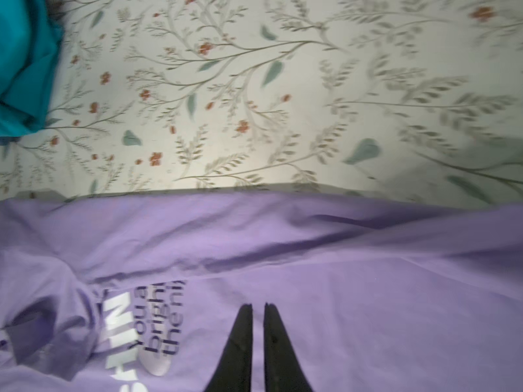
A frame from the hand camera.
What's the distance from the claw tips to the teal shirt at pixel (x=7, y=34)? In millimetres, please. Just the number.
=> 440
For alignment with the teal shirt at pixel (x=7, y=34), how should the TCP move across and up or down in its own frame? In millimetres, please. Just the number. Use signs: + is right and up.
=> (-317, 129)
